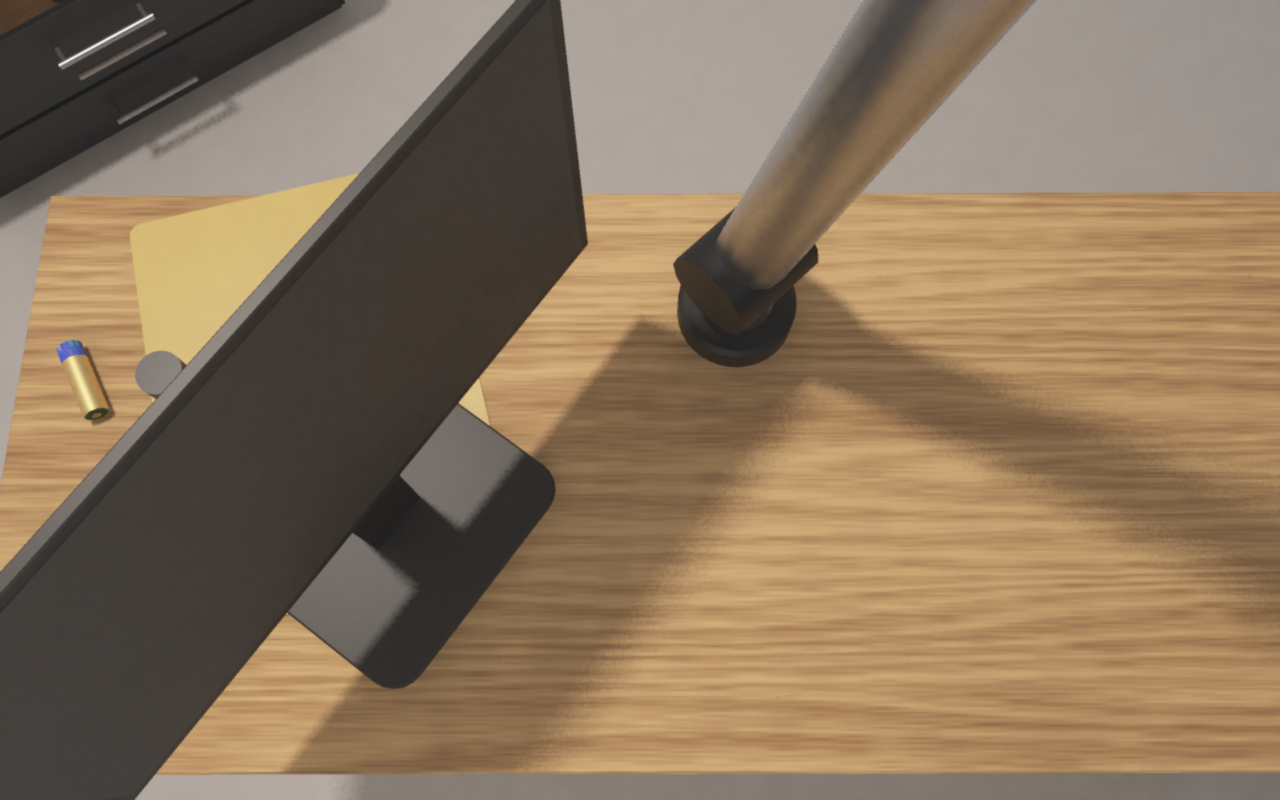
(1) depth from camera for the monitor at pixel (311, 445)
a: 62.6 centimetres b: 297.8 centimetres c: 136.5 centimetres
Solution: a
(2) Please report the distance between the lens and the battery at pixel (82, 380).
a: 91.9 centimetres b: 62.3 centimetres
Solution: a
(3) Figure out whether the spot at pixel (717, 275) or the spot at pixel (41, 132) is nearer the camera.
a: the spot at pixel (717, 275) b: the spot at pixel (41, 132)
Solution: a
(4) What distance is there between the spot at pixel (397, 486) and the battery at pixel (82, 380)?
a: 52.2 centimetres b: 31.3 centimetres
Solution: b
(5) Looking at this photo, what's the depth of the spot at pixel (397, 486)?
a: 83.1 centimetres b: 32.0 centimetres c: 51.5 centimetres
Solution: a
